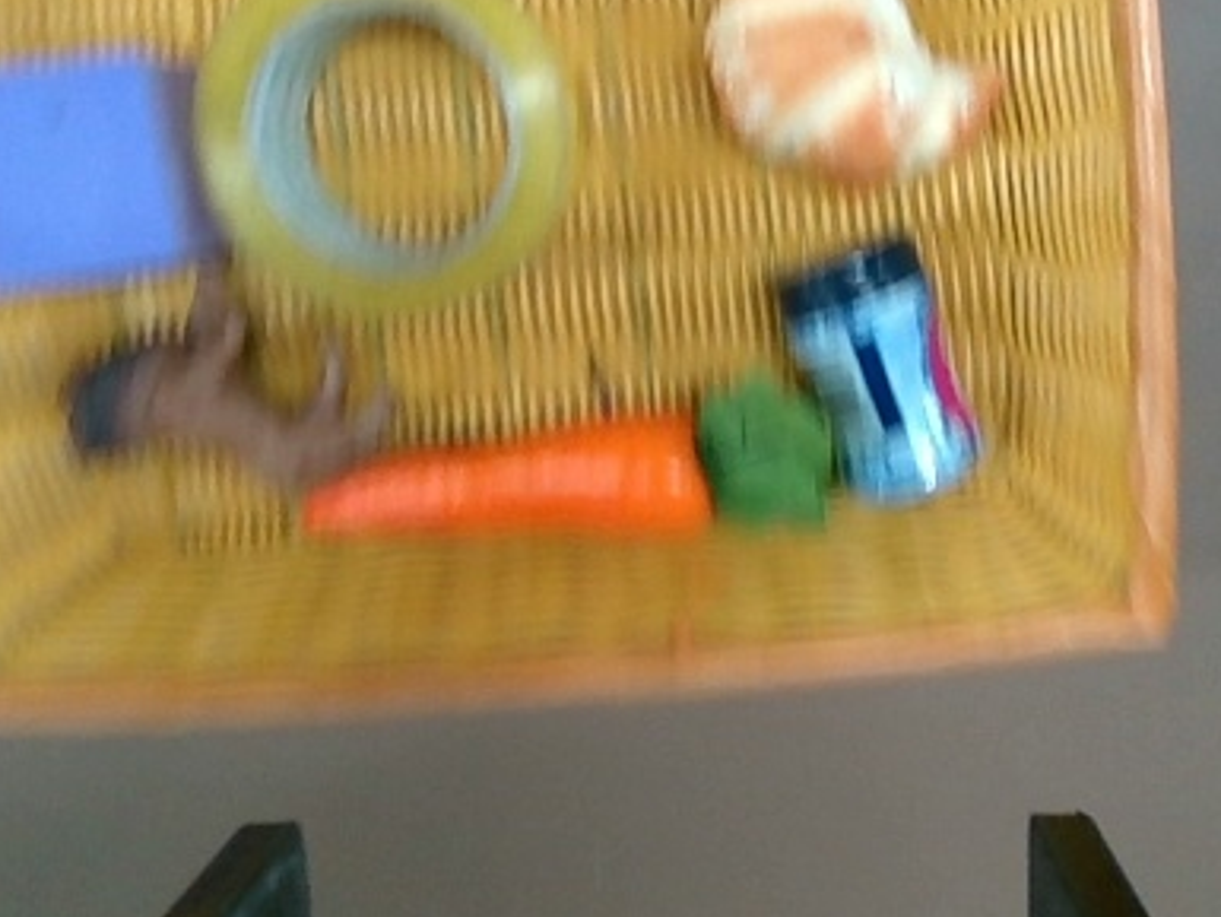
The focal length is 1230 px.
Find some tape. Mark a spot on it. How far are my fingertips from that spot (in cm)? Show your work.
Where the fingertips would meet: at (671, 836), depth ~ 16.4 cm
Tape: at (283, 33), depth ~ 36.1 cm
Forward = object depth - fingertip depth = 36.1 - 16.4 = 19.7 cm
Right of the fingertips ~ -12.8 cm
Down from the fingertips ~ -16.5 cm
Distance = sqrt(forward**2 + right**2 + down**2) = sqrt(19.7**2 + (-12.8)**2 + (-16.5)**2) = 28.7 cm
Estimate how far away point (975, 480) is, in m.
0.431
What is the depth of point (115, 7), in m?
0.398
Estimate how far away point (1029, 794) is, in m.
0.450
